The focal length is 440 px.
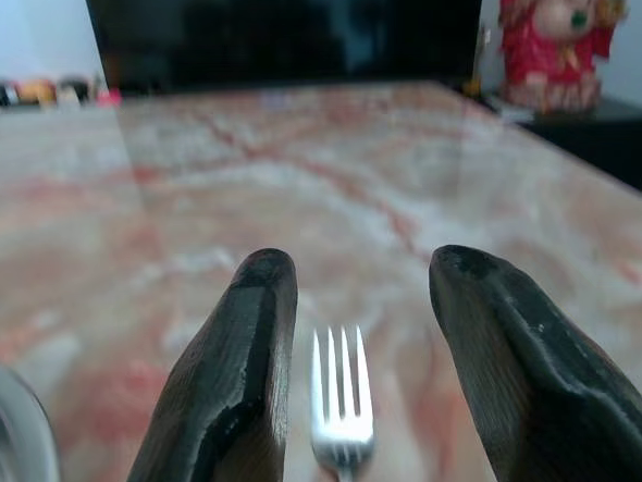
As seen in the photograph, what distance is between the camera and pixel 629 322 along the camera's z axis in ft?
0.697

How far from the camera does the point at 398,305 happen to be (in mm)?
222

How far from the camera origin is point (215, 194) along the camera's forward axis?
0.355m

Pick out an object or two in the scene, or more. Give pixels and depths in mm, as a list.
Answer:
- silver fork (343, 429): 159 mm

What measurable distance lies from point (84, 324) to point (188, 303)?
0.167 ft

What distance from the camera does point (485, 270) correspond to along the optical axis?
0.081 m

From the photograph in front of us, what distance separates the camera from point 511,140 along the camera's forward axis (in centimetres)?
45.9

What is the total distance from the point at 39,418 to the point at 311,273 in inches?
5.94

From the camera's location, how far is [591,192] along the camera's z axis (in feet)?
1.119

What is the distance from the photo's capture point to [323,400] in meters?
0.170

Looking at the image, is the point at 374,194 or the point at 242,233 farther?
the point at 374,194

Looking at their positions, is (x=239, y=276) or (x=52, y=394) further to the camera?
(x=52, y=394)

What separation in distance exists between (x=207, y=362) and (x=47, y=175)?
43.7 cm

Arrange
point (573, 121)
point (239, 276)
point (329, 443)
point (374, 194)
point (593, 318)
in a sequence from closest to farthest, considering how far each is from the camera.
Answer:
1. point (239, 276)
2. point (329, 443)
3. point (593, 318)
4. point (374, 194)
5. point (573, 121)

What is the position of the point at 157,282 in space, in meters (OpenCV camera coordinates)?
(-0.093, 0.023, 0.247)

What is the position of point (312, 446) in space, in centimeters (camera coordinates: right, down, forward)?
(-0.3, 7.2, 15.5)

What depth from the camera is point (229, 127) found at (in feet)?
1.766

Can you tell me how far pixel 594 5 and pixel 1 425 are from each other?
55.83 inches
